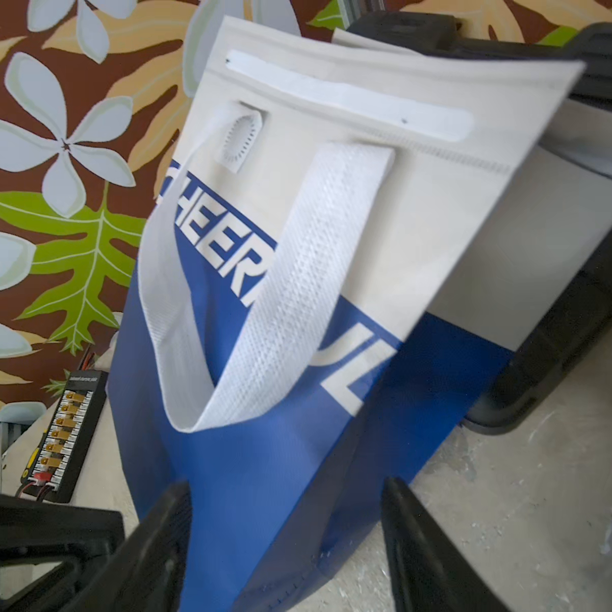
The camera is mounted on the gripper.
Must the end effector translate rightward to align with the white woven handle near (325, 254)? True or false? true
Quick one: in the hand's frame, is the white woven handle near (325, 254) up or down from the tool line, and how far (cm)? up: 5.2 centimetres
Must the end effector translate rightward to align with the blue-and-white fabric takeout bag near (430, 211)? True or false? true
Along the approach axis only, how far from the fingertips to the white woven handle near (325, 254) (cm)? 4.4 centimetres
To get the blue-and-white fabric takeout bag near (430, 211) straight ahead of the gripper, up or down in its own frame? up
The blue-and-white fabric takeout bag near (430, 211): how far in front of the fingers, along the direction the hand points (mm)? 43 millimetres
